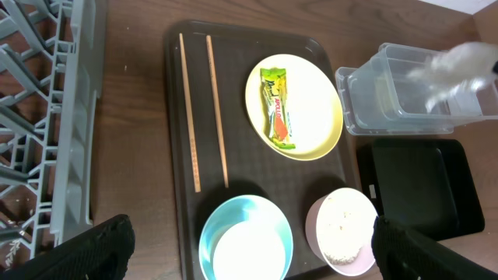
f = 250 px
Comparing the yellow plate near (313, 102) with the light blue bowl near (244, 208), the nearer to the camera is the light blue bowl.
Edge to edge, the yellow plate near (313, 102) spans 185mm.
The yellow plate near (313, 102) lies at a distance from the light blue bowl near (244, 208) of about 240mm.
